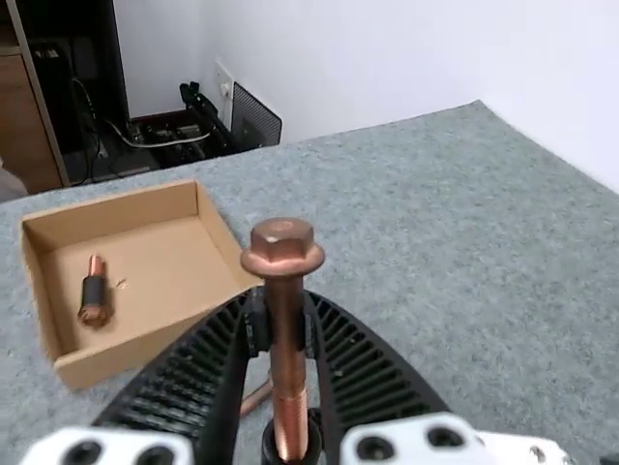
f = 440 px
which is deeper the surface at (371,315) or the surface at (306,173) surface at (306,173)
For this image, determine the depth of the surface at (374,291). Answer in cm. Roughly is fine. 42
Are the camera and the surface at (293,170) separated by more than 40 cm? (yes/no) Yes
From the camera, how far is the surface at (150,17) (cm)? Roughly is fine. 151
